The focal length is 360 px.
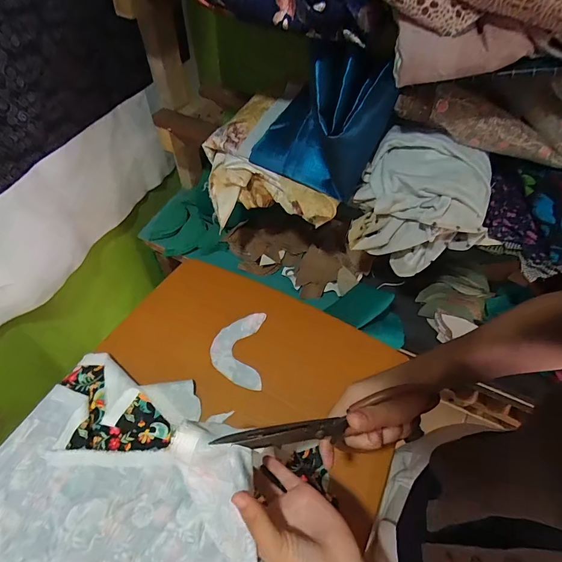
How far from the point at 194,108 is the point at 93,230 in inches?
14.19

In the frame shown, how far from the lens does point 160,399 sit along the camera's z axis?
525mm

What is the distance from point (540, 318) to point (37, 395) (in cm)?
97.7

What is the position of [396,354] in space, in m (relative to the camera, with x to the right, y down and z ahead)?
(0.192, 0.123, 0.600)

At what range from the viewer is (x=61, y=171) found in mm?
675

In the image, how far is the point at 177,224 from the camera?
2.924 ft

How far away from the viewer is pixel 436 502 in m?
0.33

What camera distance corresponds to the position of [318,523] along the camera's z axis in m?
0.31

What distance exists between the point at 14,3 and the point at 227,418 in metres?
0.67

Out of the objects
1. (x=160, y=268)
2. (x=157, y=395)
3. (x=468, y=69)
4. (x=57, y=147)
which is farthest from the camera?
(x=160, y=268)

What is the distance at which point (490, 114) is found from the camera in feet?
1.60

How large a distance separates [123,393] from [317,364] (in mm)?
295

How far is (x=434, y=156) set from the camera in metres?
0.52

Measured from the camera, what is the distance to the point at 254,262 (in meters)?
0.81

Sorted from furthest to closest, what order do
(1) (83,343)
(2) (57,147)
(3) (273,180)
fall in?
1. (1) (83,343)
2. (2) (57,147)
3. (3) (273,180)

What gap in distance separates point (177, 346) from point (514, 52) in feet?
2.22

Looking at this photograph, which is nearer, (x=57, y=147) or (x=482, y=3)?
(x=482, y=3)

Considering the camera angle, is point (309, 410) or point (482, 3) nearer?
point (482, 3)

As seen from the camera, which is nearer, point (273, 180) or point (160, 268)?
point (273, 180)

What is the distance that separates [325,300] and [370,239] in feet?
0.75

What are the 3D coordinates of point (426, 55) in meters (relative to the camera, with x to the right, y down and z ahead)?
(0.157, -0.243, 0.388)

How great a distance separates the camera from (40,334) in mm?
813

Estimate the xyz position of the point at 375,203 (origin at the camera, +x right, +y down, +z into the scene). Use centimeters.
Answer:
(14.5, -12.0, 55.3)
